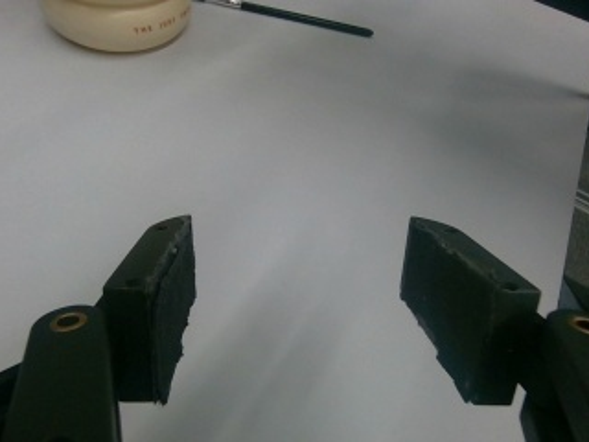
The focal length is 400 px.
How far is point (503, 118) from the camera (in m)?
0.299
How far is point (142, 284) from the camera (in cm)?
6.9
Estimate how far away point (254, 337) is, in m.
0.178
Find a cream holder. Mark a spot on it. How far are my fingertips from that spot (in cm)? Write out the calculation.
Where the fingertips would meet: pixel (299, 247), depth ≈ 11.4 cm
Cream holder: pixel (109, 24), depth ≈ 25.3 cm
Ahead = object depth - fingertip depth = 25.3 - 11.4 = 13.9 cm
Right of the fingertips ≈ -10.9 cm
Down from the fingertips ≈ -13.3 cm
Distance = sqrt(ahead^2 + right^2 + down^2) = sqrt(13.9^2 + (-10.9)^2 + (-13.3)^2) = 22.1 cm
